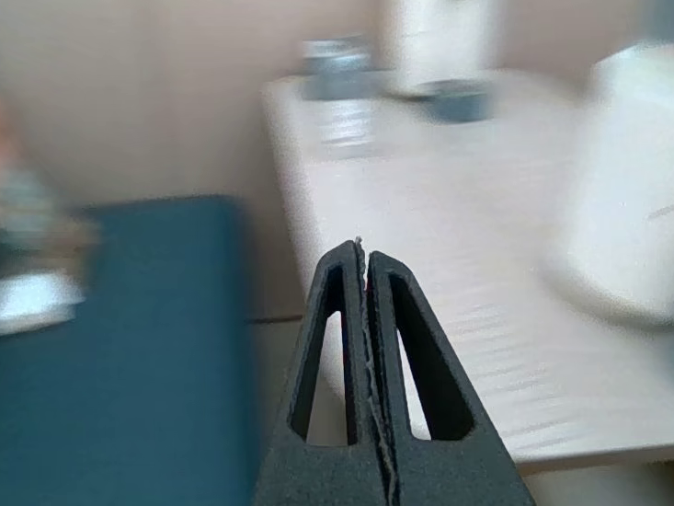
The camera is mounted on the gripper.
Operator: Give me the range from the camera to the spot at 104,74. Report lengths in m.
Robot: 1.43
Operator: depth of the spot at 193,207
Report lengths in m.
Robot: 1.51
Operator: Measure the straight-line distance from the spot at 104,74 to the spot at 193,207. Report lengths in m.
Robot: 0.38
